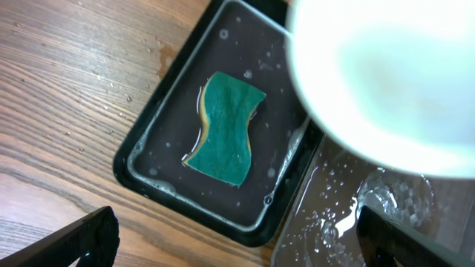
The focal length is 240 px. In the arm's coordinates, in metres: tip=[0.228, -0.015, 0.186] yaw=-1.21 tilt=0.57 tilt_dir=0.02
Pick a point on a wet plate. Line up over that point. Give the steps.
Wet plate: pixel (427, 203)
Where the gripper would land: (202, 175)
Gap right in the image ≈ 0.332 m
Gap up in the image ≈ -0.047 m
Image right, in the arm's axes = (cos(yaw), sin(yaw)) = (cos(-1.21), sin(-1.21)) = (0.353, -0.936)
Image up, in the arm's axes = (-sin(yaw), cos(yaw)) = (0.936, 0.353)
Move = gap right * image right + gap up * image up = 0.332 * (0.353, -0.936) + (-0.047) * (0.936, 0.353) = (0.073, -0.327) m
Goal = tip + move = (0.228, -0.015) + (0.073, -0.327) = (0.301, -0.342) m
Distance to move = sqrt(0.073^2 + (-0.327)^2) = 0.335 m
Lined up before moving (within 0.02 m)? 0.335 >= 0.02, so no
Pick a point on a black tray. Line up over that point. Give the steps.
Black tray: pixel (241, 211)
Where the gripper would land: (202, 175)
Gap right in the image ≈ 0.047 m
Gap up in the image ≈ -0.045 m
Image right, in the arm's axes = (cos(yaw), sin(yaw)) = (cos(-1.21), sin(-1.21)) = (0.353, -0.936)
Image up, in the arm's axes = (-sin(yaw), cos(yaw)) = (0.936, 0.353)
Move = gap right * image right + gap up * image up = 0.047 * (0.353, -0.936) + (-0.045) * (0.936, 0.353) = (-0.026, -0.060) m
Goal = tip + move = (0.228, -0.015) + (-0.026, -0.060) = (0.202, -0.075) m
Distance to move = sqrt((-0.026)^2 + (-0.060)^2) = 0.065 m
Lined up before moving (within 0.02 m)? 0.065 >= 0.02, so no
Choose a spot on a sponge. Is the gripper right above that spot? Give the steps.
Sponge: pixel (231, 99)
Where the gripper would land: (202, 175)
Gap right in the image ≈ 0.029 m
Gap up in the image ≈ 0.086 m
Image right, in the arm's axes = (cos(yaw), sin(yaw)) = (cos(-1.21), sin(-1.21)) = (0.353, -0.936)
Image up, in the arm's axes = (-sin(yaw), cos(yaw)) = (0.936, 0.353)
Move = gap right * image right + gap up * image up = 0.029 * (0.353, -0.936) + 0.086 * (0.936, 0.353) = (0.091, 0.003) m
Goal = tip + move = (0.228, -0.015) + (0.091, 0.003) = (0.319, -0.012) m
Distance to move = sqrt(0.091^2 + 0.003^2) = 0.091 m
Lined up (within 0.02 m)? 0.091 >= 0.02, so no
